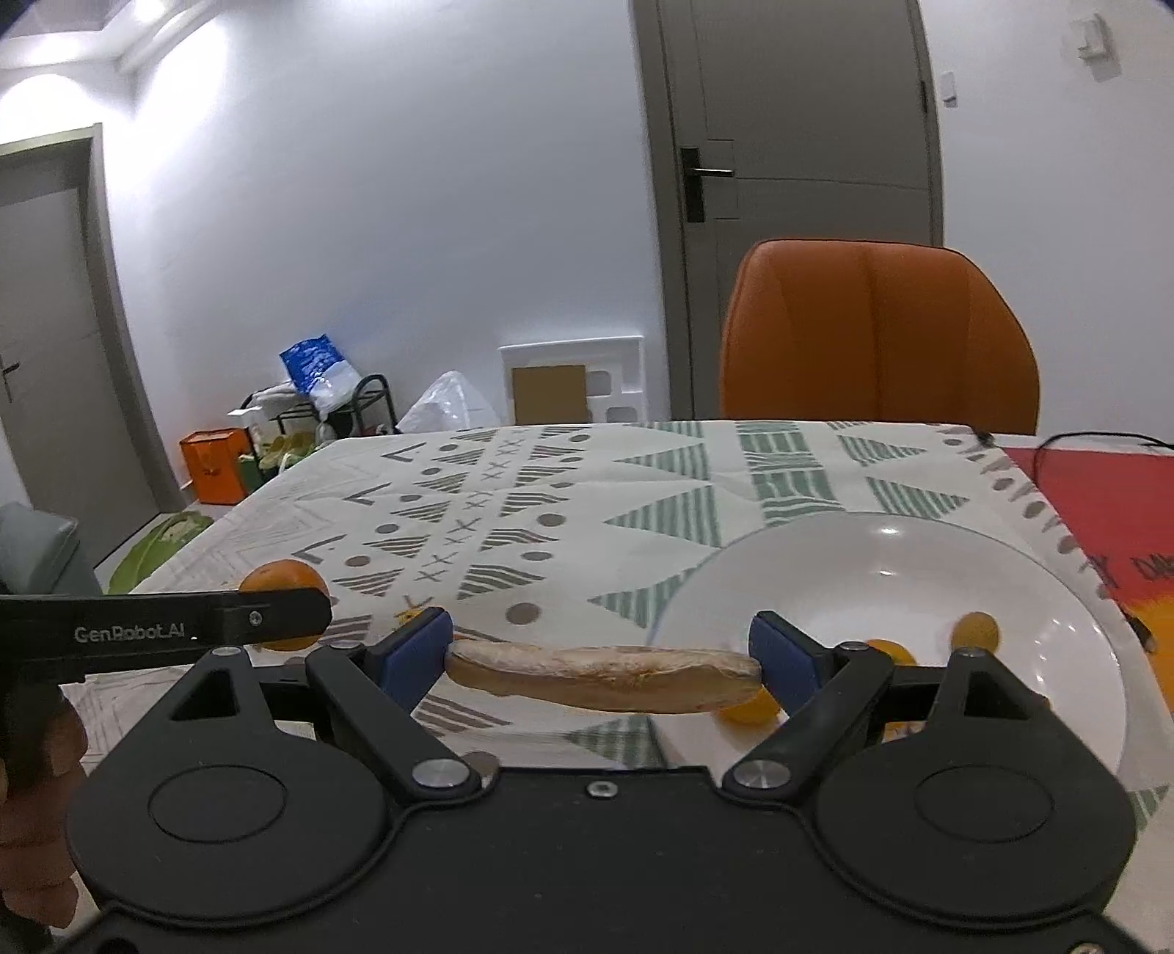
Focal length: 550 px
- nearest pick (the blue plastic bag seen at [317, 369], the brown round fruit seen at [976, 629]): the brown round fruit
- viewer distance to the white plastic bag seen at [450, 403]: 166.8 centimeters
